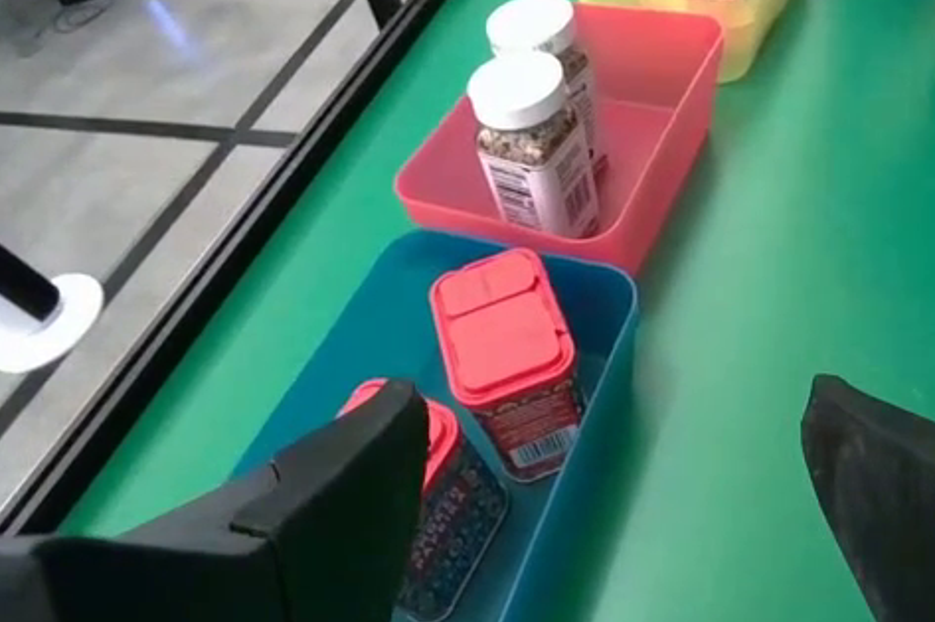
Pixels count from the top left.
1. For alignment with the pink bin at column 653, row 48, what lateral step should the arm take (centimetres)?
Right by 5.4 centimetres
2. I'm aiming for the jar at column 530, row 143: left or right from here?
Left
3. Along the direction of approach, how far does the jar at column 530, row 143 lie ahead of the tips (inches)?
8.7 inches
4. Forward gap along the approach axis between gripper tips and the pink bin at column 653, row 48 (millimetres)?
364 millimetres
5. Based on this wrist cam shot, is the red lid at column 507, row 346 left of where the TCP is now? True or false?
True
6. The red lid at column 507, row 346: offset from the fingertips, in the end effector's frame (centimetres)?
Left by 3.0 centimetres / down by 4.7 centimetres / forward by 13.4 centimetres
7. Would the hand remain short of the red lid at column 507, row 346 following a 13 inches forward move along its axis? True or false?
False
